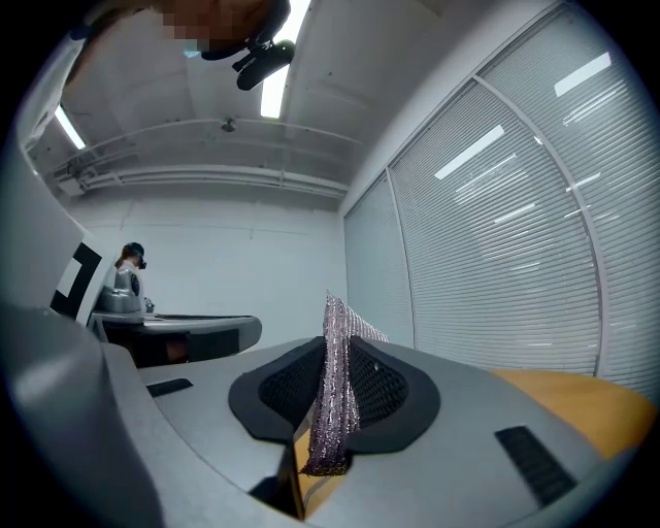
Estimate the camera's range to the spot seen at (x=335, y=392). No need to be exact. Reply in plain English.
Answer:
I'd estimate 0.1 m.
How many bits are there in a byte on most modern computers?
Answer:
Eight bits
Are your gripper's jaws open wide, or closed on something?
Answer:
They are closed on something.
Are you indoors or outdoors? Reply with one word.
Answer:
Indoors
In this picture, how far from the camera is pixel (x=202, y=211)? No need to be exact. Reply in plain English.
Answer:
It's 1.8 m away.
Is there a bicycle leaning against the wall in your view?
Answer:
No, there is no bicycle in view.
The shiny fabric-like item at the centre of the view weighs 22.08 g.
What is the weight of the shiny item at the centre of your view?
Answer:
The shiny item weighs 22.08 g.
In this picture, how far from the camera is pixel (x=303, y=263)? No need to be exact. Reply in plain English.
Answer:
Maybe 2.1 m.
